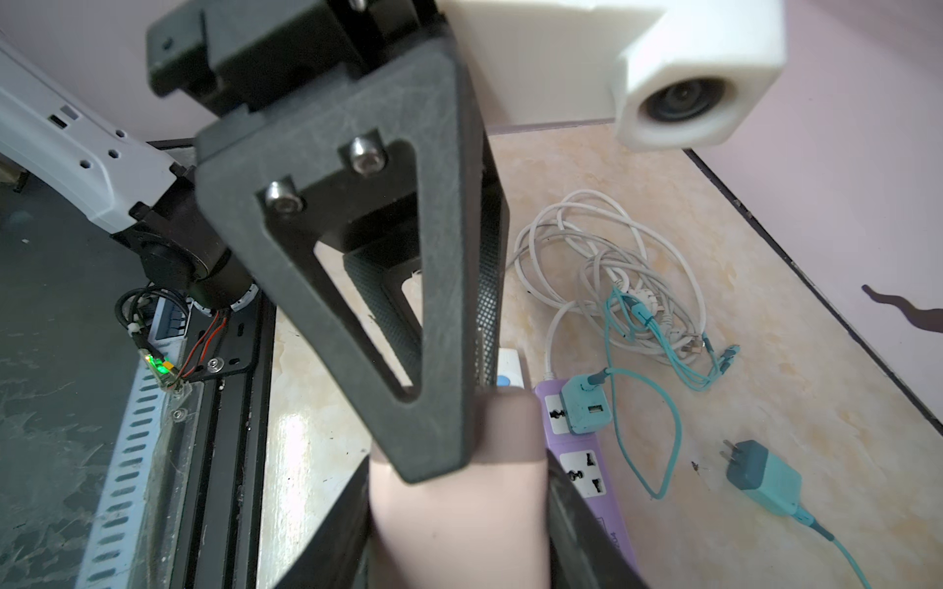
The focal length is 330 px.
To wedge a folded napkin into the gap between the loose teal plug and the purple power strip, which side of the loose teal plug should it go against, from the camera's view: left or right? Answer in JSON.
Answer:
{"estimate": "left"}
If the frame stays fixed, which way must the picture move to put the loose teal plug in the centre, left or right? Answer in JSON.
Answer:
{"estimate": "left"}
